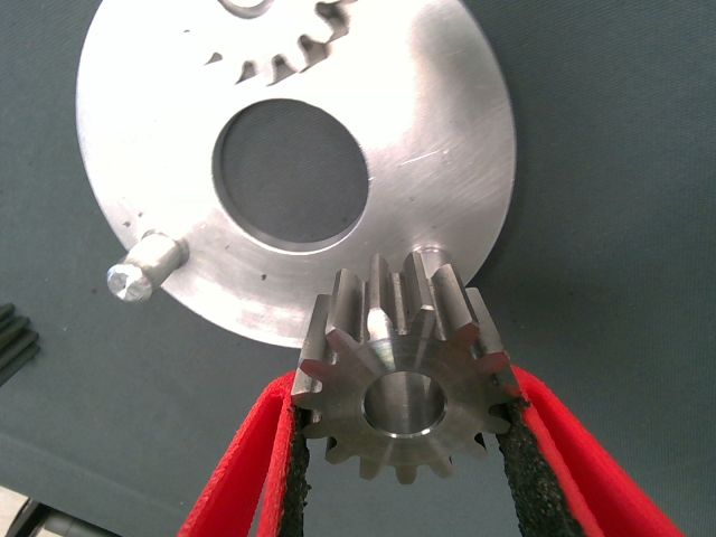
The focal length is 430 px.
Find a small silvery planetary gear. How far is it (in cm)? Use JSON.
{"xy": [414, 318], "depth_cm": 7.4}
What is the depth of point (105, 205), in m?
0.142
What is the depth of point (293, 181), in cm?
13.9
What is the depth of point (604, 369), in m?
0.168
